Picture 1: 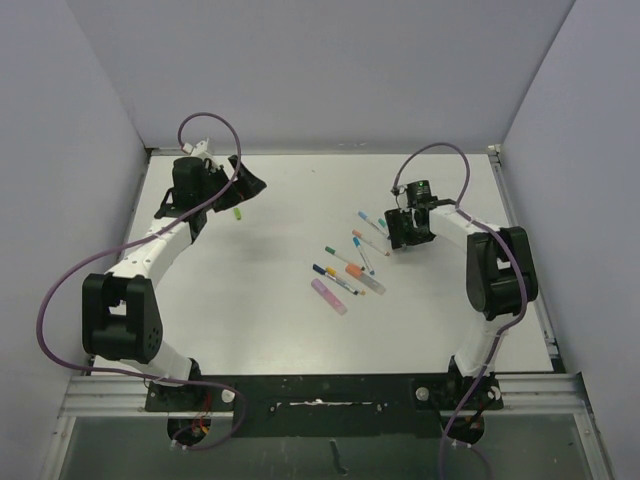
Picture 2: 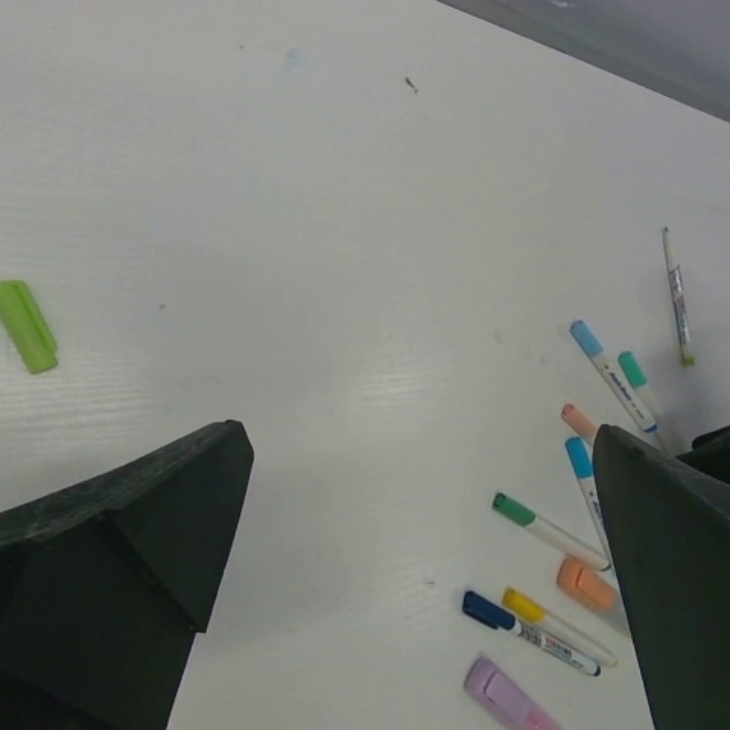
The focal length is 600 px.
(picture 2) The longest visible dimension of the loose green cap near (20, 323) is forty-one millimetres.
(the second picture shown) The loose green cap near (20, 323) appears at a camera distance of two hundred forty-seven millimetres.
